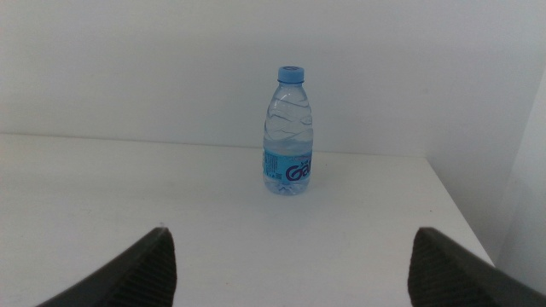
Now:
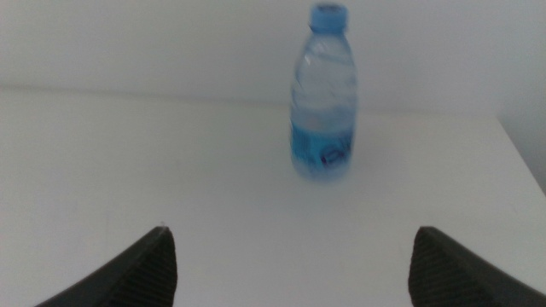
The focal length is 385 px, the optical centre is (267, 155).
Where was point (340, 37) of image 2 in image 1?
[300, 88]
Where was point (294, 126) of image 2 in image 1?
[266, 152]
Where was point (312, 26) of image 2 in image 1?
[280, 81]
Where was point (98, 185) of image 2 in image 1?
[110, 197]
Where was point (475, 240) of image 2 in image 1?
[400, 234]
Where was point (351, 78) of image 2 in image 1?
[308, 117]
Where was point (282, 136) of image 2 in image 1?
[258, 167]
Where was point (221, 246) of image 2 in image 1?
[209, 236]
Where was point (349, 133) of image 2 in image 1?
[308, 158]
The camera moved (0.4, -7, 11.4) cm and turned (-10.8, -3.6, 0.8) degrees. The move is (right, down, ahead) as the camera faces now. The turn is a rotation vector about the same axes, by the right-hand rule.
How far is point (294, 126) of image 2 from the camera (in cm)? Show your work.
Match in image 1: (266, 152)
Lens distortion: small
Corrected for the turn = (266, 152) rotated by (10.8, 3.6, -0.8) degrees = (290, 78)
Parallax in y = 78 - 126 = -48 px
Pixels from centre = 78 - 155 = -77 px
Depth = (focal length * move down - pixels from centre * move ahead) / parallax = (385 * (-7) - (-77) * 11.4) / (-48) = (-2695 - (-877.8)) / (-48) = -1817.2 / (-48) = 37.9 cm
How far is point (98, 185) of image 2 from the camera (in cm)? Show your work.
Match in image 1: (110, 197)
Lens distortion: small
Corrected for the turn = (110, 197) rotated by (10.8, 3.6, -0.8) degrees = (138, 126)
Parallax in y = 126 - 185 = -59 px
Pixels from centre = 126 - 155 = -29 px
Depth = (focal length * move down - pixels from centre * move ahead) / parallax = (385 * (-7) - (-29) * 11.4) / (-59) = (-2695 - (-330.6)) / (-59) = -2364.4 / (-59) = 40.1 cm
